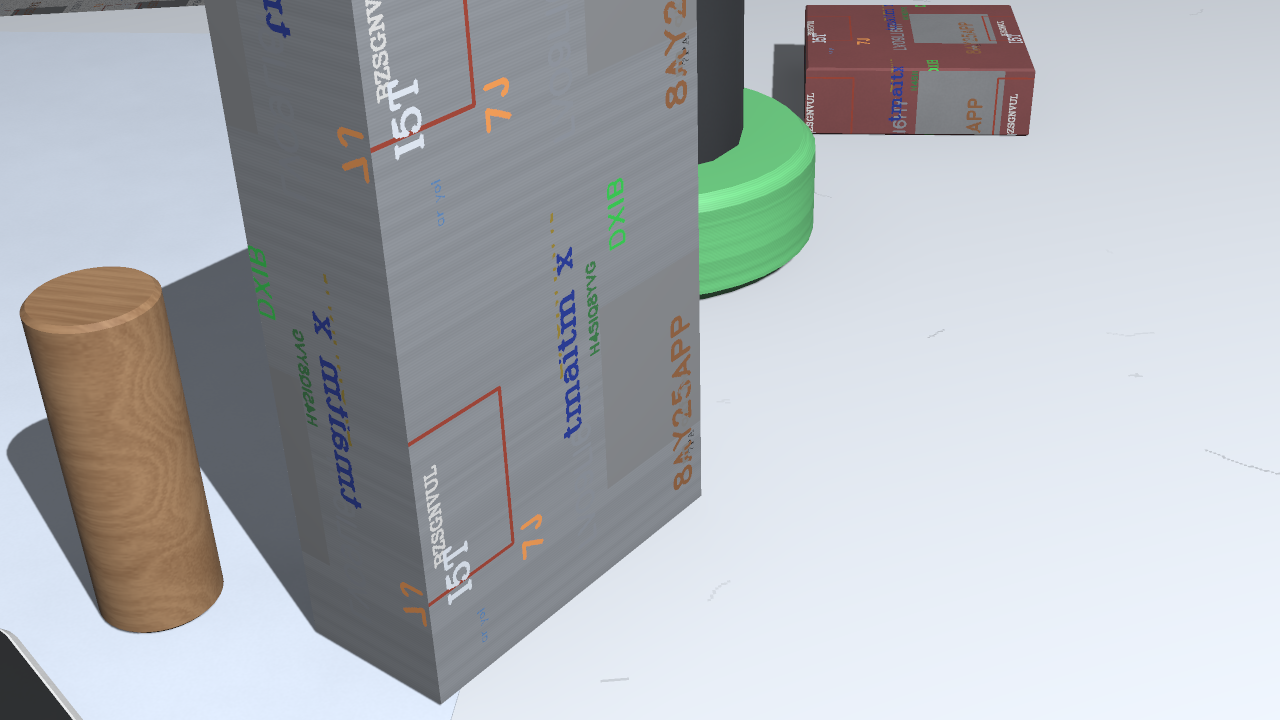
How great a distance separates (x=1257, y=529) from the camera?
360mm

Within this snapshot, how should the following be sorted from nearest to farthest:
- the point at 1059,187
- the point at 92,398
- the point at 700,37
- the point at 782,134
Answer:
the point at 92,398
the point at 700,37
the point at 782,134
the point at 1059,187

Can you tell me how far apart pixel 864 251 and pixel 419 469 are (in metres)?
0.24

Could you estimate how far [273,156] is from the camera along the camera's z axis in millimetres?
270

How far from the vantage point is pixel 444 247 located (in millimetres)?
274

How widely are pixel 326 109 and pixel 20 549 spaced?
0.17 metres

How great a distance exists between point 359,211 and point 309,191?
1.3 cm

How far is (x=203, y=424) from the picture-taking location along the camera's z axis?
0.41 metres

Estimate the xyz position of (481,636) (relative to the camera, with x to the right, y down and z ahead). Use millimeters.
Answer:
(-33, 58, 319)

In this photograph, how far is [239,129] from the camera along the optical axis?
273 mm

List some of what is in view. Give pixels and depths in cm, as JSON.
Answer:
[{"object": "cylinder", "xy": [125, 445], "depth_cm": 31.3}]

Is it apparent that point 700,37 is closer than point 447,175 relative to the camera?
No

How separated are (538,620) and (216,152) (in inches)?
12.10

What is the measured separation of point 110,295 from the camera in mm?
309

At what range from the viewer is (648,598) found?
34.4 cm

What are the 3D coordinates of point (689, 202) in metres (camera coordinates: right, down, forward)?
(0.011, -0.034, 0.332)

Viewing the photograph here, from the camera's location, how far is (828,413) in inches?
16.07

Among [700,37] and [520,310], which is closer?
[520,310]
